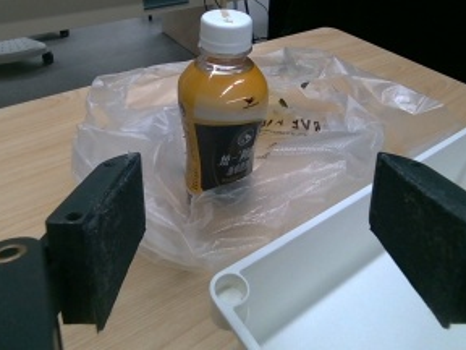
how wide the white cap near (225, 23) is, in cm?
The white cap near (225, 23): about 2.8 centimeters.
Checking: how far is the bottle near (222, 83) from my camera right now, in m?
Maybe 0.204 meters.
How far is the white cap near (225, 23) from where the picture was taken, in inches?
Depth: 7.5 inches.
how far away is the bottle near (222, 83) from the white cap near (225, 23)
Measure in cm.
That's roughly 3.3 centimeters.
